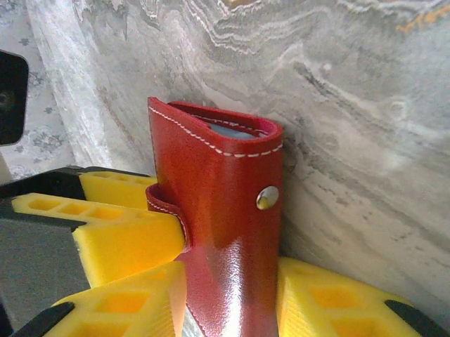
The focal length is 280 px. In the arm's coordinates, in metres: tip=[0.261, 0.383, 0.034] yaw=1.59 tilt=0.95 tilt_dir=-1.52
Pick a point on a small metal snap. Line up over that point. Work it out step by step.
Small metal snap: at (268, 196)
Spot straight below the gripper: (229, 272)
Offset right in the image ≈ 0.013 m
Offset up in the image ≈ 0.035 m
Image right, in the arm's axes = (cos(yaw), sin(yaw)) = (cos(1.59), sin(1.59)) = (-0.019, 1.000)
Image up, in the arm's axes = (-sin(yaw), cos(yaw)) = (-1.000, -0.019)
Move = offset right * image right + offset up * image up = 0.013 * (-0.019, 1.000) + 0.035 * (-1.000, -0.019) = (-0.035, 0.012) m
Goal = tip + move = (0.261, 0.383) + (-0.035, 0.012) = (0.226, 0.395) m
Length of the move = sqrt((-0.035)^2 + 0.012^2) = 0.037 m
Lined up to begin with (within 0.02 m)? 0.037 >= 0.02, so no
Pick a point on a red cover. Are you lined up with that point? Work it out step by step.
Red cover: at (213, 175)
Spot straight below the gripper: (229, 272)
Offset right in the image ≈ 0.000 m
Offset up in the image ≈ 0.039 m
Image right, in the arm's axes = (cos(yaw), sin(yaw)) = (cos(1.59), sin(1.59)) = (-0.019, 1.000)
Image up, in the arm's axes = (-sin(yaw), cos(yaw)) = (-1.000, -0.019)
Move = offset right * image right + offset up * image up = 0.000 * (-0.019, 1.000) + 0.039 * (-1.000, -0.019) = (-0.039, -0.001) m
Goal = tip + move = (0.261, 0.383) + (-0.039, -0.001) = (0.222, 0.382) m
Length of the move = sqrt((-0.039)^2 + (-0.001)^2) = 0.039 m
Lined up (within 0.02 m)? 0.039 >= 0.02, so no
